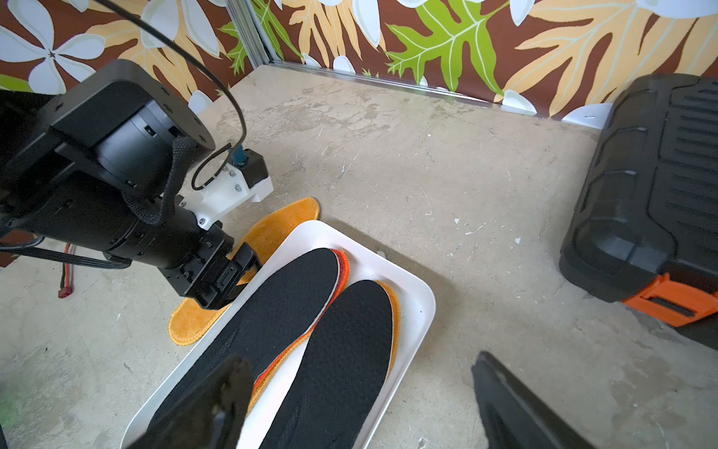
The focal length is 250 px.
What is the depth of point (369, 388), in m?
0.22
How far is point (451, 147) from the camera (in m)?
0.40
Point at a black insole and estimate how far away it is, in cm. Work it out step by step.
Pixel: (335, 388)
Opposite edges: (302, 358), (379, 393)
Size in pixels = sqrt((379 - 302)^2 + (393 - 358)^2) = 85 px
Physical size ≈ 7.8 cm
Distance from the camera = focal length * physical size / size in pixels = 250 * 7.8 / 85 = 22.9 cm
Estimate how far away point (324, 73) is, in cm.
60.9
